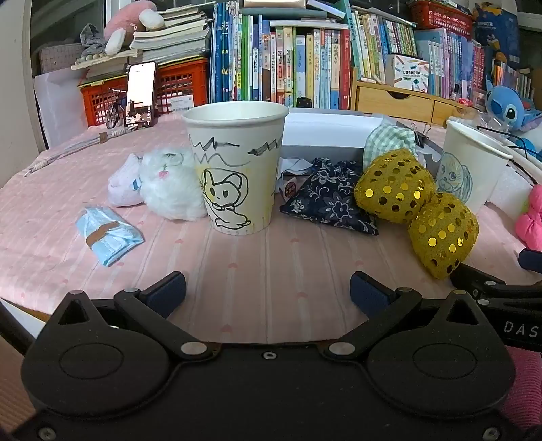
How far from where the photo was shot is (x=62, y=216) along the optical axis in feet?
0.68

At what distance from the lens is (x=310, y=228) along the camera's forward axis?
0.20m

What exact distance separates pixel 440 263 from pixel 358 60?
24.50 inches

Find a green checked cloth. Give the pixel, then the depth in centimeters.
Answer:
(390, 139), 21.4 centimeters

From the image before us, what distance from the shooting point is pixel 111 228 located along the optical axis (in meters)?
0.17

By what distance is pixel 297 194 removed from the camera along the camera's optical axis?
204 mm

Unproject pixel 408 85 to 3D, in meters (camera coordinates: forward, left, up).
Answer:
(0.548, -0.378, 0.348)

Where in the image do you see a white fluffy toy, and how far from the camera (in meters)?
(169,183), 0.182 meters

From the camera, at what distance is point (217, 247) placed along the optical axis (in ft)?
0.59

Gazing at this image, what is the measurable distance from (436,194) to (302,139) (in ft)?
0.67

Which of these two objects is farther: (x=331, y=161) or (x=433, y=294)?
(x=331, y=161)

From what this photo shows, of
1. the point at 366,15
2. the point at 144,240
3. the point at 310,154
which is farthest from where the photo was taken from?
the point at 366,15

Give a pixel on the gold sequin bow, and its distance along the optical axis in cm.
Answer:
[417,207], 16.0 cm

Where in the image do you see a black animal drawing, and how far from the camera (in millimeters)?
(226, 196), 170 millimeters

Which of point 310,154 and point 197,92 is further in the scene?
point 197,92

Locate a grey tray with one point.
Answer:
(325, 136)

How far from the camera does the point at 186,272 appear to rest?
15.8cm

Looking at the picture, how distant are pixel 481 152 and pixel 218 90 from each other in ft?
1.89

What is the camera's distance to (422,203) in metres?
0.16

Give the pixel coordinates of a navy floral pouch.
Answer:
(330, 200)

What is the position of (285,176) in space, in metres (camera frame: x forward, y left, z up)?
(0.231, -0.014, 0.034)

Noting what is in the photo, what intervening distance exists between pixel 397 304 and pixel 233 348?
0.191 ft

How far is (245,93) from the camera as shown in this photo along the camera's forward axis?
594 mm
